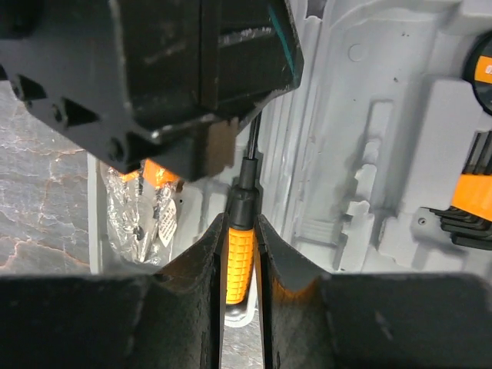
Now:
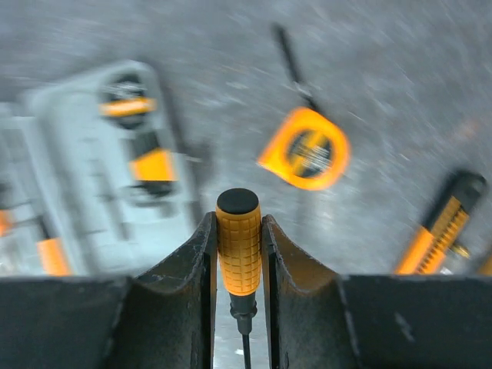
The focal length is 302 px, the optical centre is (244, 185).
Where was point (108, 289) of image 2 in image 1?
on the gripper
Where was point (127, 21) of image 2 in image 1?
out of view
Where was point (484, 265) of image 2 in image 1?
out of view
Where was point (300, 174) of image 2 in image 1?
out of view
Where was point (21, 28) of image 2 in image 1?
out of view
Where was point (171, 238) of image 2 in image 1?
hidden
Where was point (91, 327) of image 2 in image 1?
on the gripper
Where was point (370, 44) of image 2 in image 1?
out of view
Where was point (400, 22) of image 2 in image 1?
out of view
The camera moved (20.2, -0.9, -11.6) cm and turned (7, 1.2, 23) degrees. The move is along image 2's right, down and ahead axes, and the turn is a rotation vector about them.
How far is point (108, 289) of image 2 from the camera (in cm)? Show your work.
Same point in image 1: it moves with the camera, so can't triangulate
Depth ≈ 3.4 cm
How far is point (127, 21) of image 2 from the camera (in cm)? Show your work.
Same point in image 1: out of view, so can't triangulate
Depth ≈ 26.0 cm
